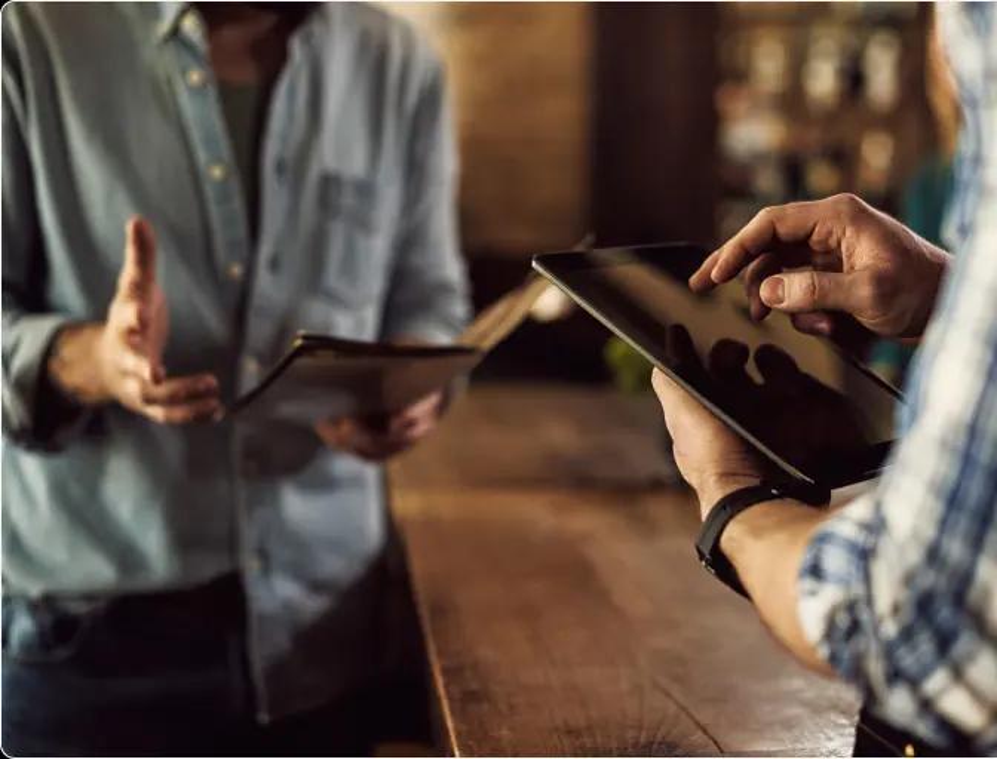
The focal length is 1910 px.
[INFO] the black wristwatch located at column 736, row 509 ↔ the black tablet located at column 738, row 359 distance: 16 cm
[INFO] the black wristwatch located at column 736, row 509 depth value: 104 cm
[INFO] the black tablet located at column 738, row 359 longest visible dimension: 25 cm
